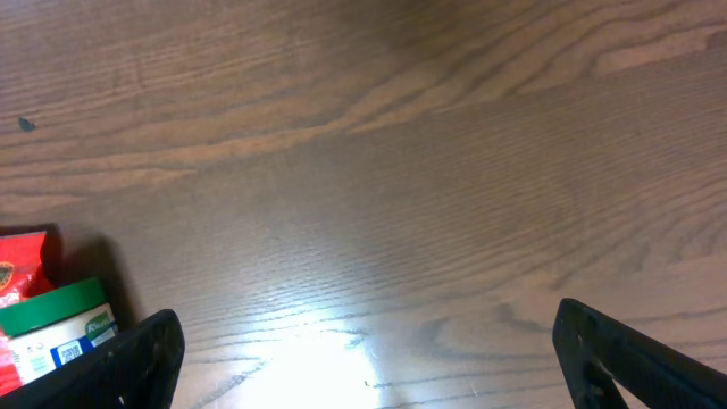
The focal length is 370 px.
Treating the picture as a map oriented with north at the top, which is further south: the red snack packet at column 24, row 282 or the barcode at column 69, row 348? the barcode
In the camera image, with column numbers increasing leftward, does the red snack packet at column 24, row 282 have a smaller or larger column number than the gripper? larger
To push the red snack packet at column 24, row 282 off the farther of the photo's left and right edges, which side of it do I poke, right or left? left
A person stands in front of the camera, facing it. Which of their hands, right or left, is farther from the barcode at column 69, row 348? left
